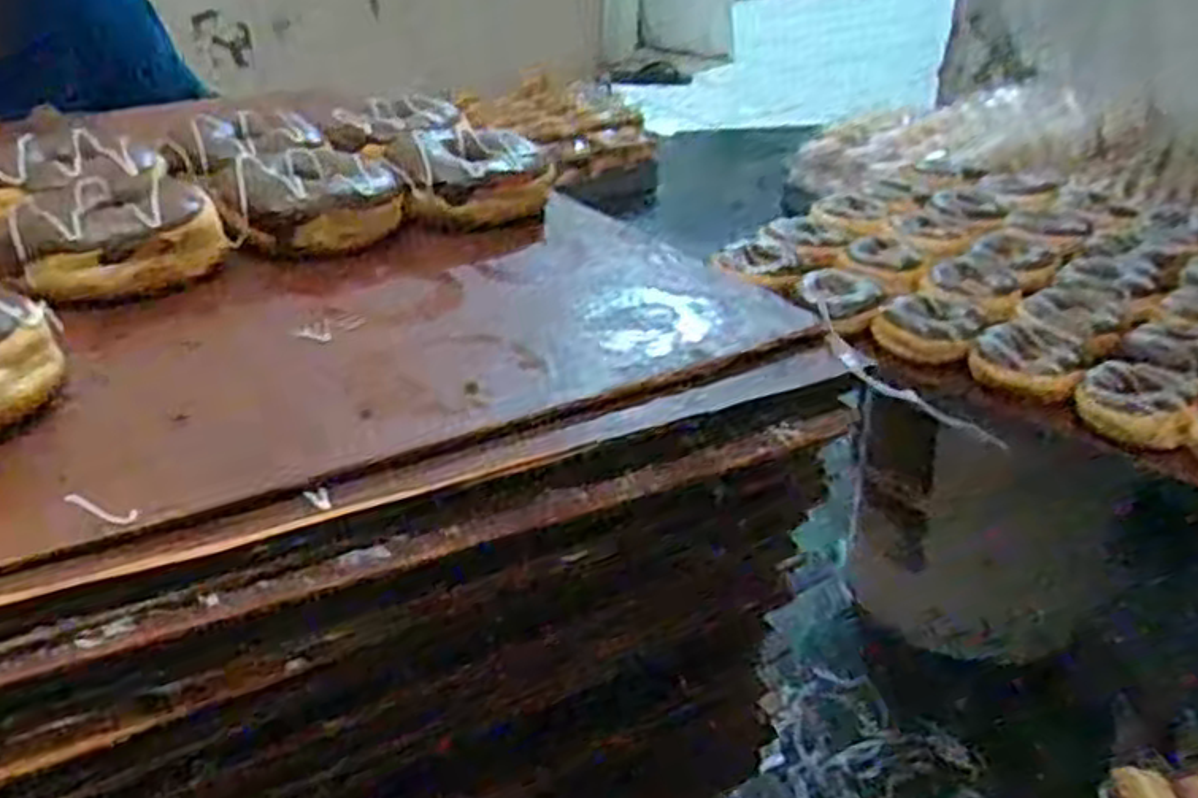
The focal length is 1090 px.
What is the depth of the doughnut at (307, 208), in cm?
56.7
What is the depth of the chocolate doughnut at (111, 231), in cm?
52.5
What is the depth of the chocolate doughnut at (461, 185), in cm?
60.2
